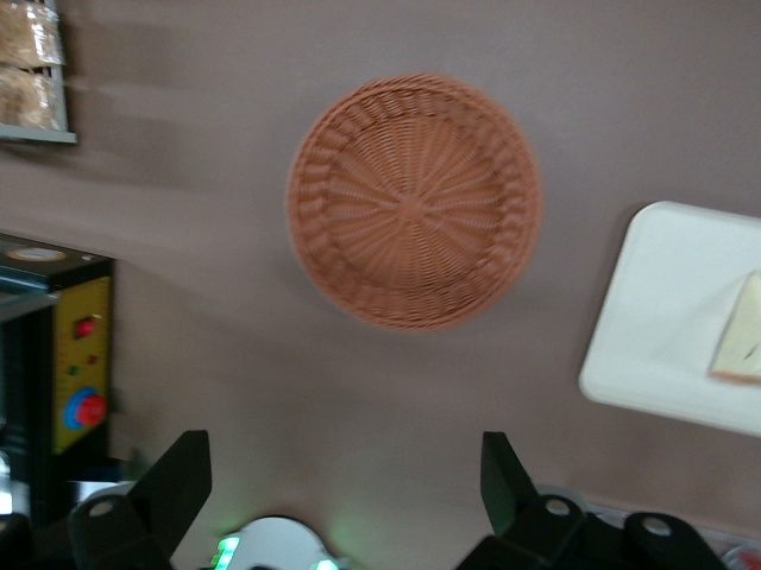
**Question:** gripper has to go left to reach the basket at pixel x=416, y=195? (yes/no)
**Answer:** No

**Question:** I want to point straight at the basket. In my camera view, up or down?
**Answer:** Up from the camera's view.

**Question:** Looking down the gripper's axis, how far ahead of the tips is the basket?
**Answer:** About 42.9cm.

